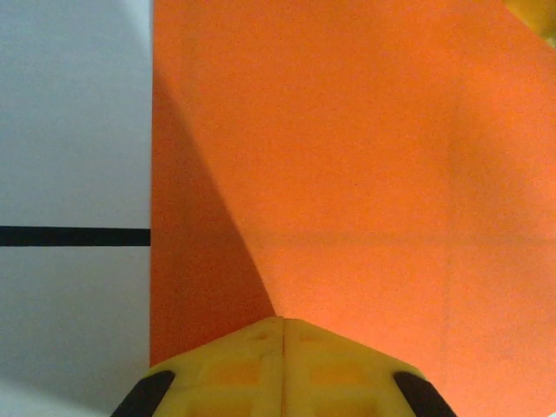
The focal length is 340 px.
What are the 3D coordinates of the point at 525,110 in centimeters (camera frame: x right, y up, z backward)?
(11.1, 4.5, -15.2)

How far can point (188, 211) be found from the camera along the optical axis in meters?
0.08

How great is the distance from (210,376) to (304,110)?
7.1 cm

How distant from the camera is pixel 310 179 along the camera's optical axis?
0.322 feet

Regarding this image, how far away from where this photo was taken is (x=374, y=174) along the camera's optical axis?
110 mm

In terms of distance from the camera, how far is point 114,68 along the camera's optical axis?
0.07 metres

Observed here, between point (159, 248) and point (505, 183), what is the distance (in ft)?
0.47

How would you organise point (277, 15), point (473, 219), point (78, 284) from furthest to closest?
point (473, 219)
point (277, 15)
point (78, 284)

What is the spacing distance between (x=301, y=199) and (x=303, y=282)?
0.95 inches

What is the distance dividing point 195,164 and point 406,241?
77mm

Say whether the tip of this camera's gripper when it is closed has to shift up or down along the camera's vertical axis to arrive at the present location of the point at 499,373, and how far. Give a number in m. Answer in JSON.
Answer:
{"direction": "down", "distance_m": 0.036}

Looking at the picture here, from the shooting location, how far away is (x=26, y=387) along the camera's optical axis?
0.07 metres

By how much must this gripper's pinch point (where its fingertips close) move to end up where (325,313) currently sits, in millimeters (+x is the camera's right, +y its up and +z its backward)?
(13, 3, -9)

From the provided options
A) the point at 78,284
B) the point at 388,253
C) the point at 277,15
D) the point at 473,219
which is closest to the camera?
the point at 78,284

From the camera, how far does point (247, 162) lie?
0.293 ft

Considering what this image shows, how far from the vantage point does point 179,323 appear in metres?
0.08

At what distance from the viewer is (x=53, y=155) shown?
0.229ft

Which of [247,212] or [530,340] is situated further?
[530,340]

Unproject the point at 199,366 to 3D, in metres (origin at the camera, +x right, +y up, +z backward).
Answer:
(-0.015, -0.030, -0.067)

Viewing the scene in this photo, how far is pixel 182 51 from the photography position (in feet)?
0.27

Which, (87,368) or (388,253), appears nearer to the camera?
(87,368)

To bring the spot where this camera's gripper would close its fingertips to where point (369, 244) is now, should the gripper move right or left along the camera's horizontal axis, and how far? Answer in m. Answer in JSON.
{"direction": "right", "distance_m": 0.029}

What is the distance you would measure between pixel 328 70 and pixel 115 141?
2.46 inches

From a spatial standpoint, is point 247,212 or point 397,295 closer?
point 247,212

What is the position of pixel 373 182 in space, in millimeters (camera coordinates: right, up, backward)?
(31, 9, -110)

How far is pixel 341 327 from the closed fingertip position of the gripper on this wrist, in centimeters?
2.3
